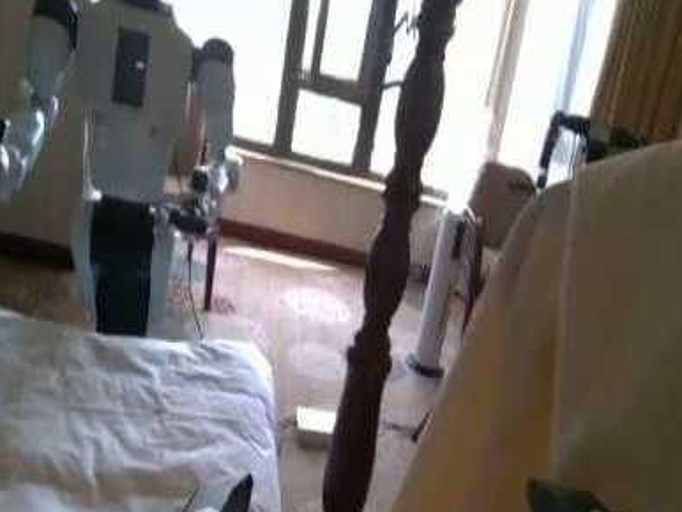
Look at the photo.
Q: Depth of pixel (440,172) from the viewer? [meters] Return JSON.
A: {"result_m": 4.472}
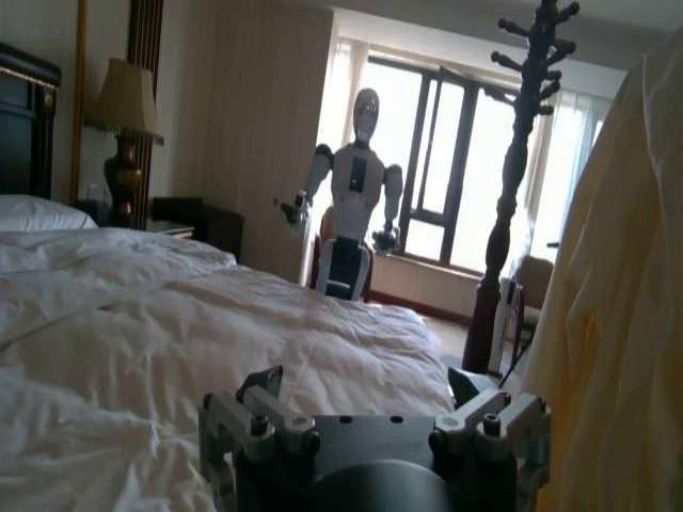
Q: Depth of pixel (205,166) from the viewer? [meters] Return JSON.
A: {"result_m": 3.620}
